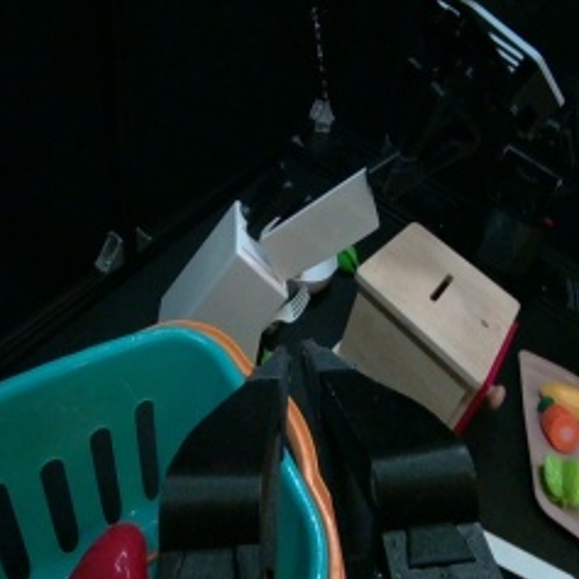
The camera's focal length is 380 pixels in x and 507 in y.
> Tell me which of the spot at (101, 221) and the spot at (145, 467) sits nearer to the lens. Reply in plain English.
That would be the spot at (145, 467).
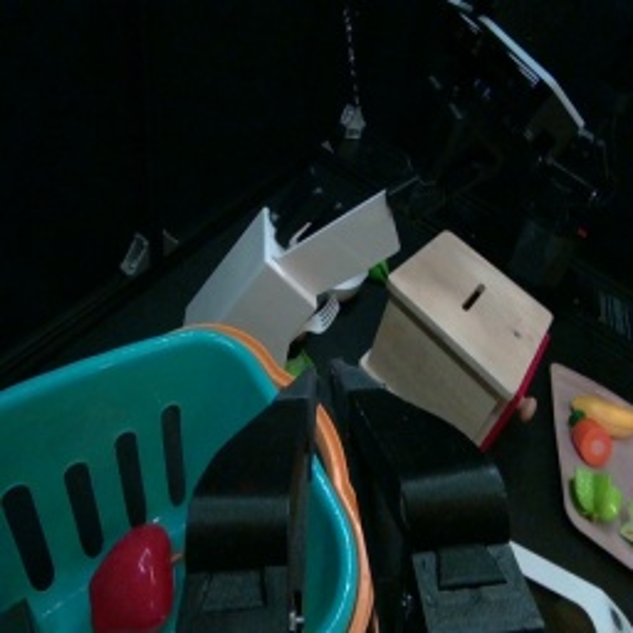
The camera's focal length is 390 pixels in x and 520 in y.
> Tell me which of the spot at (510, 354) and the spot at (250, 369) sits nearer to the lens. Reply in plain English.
That would be the spot at (250, 369).
